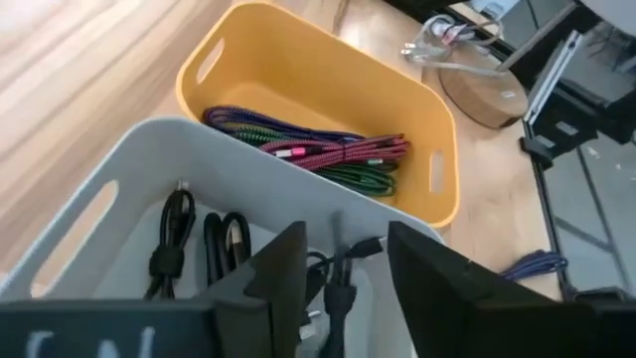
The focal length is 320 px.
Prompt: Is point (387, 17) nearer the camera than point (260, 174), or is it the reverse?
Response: point (260, 174)

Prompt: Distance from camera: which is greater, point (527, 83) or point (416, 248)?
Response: point (527, 83)

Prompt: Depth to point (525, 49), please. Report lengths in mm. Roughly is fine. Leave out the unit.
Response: 451

